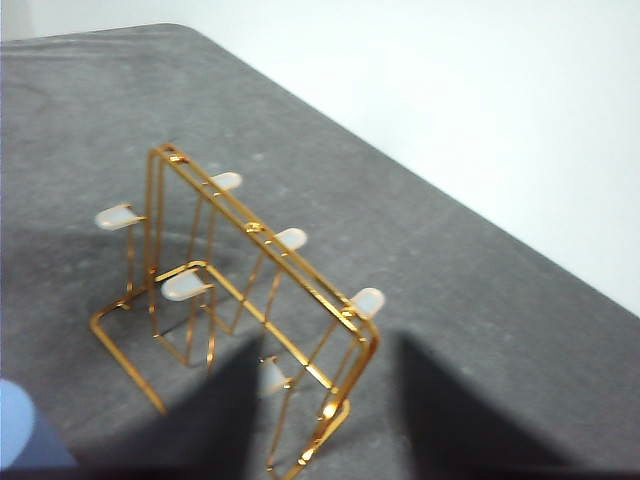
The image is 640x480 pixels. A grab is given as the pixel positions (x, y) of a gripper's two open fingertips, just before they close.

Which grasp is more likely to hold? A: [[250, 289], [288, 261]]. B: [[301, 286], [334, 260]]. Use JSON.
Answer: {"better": "A", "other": "finger_hits_object"}

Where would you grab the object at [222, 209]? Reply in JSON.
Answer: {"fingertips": [[233, 273], [274, 249]]}

